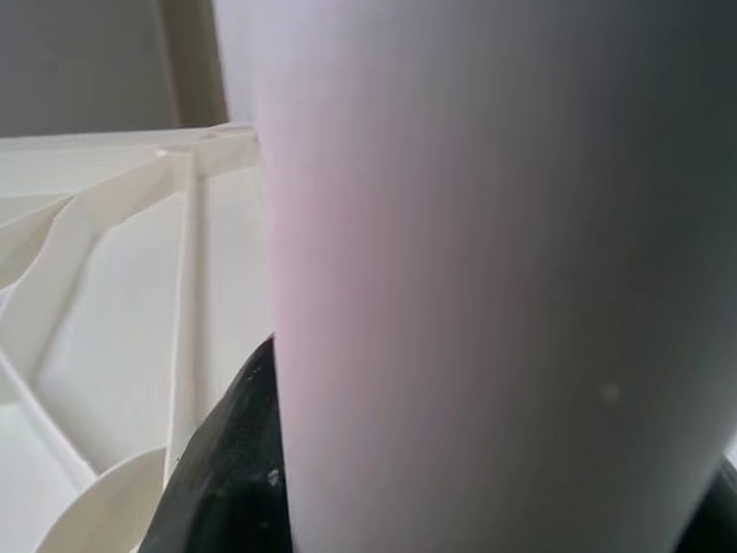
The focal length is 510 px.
1. quick q: the spot at (155, 210) farther from cam than the spot at (541, 116)? (yes/no)
Yes.
2. Estimate the distance that separates the spot at (477, 479) and the spot at (78, 321). (Unit: millimeters) Roughly is fine.
226 millimeters.
3. If I drew a straight line from the spot at (155, 210) to the spot at (697, 200), how long would it be (millimeters)? Roughly is fine.
360 millimeters.
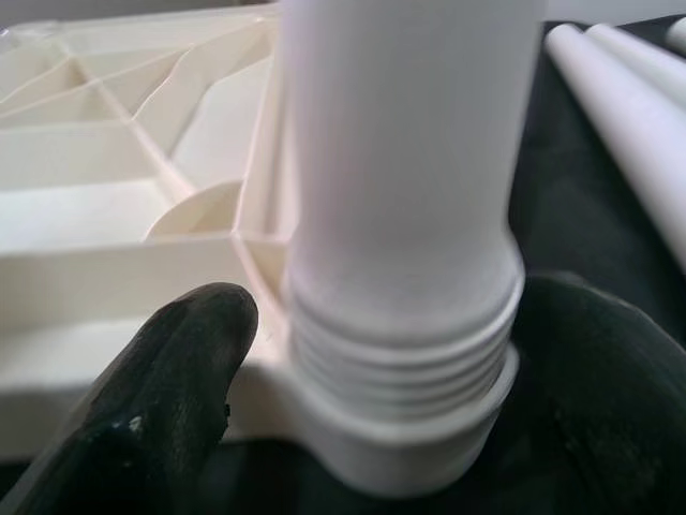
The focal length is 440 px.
4. quick q: the spot at (578, 182) farther from cam than the spot at (641, 318)? (yes/no)
Yes.
5. Estimate the distance that separates the spot at (277, 436) and the spot at (470, 200). (Unit: millimeters) Roughly is fine.
76 millimeters.
6. If I drew a straight line from the spot at (641, 318) to the spot at (313, 466), how long would it be (millimeters)? Roughly is fine.
74 millimeters.
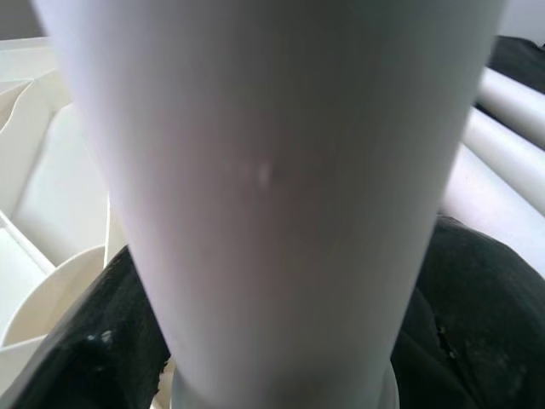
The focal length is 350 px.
7. quick q: the spot at (64, 246) farther from cam than the spot at (461, 233)? (yes/no)
Yes.
8. Estimate the distance that separates the spot at (64, 246) and the spot at (461, 233). (Unit: millimeters) Roughly is fine.
176 millimeters.
9. If I drew a straight line from the spot at (100, 299) to the spot at (392, 397), how long would it be (millimeters)? Roughly is fine.
59 millimeters.
